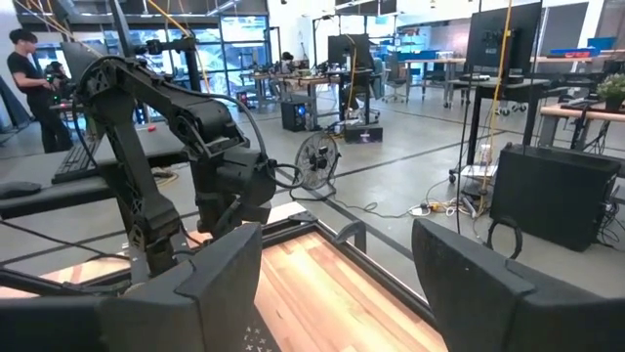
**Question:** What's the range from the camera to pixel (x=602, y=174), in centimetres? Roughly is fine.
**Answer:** approx. 186 centimetres

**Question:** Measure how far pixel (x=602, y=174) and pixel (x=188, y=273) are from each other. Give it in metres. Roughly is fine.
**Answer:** approx. 2.50 metres

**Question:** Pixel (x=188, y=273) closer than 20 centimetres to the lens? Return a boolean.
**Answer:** true

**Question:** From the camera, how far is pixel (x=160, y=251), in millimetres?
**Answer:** approx. 642 millimetres

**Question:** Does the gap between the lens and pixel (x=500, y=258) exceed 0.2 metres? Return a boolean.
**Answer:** false

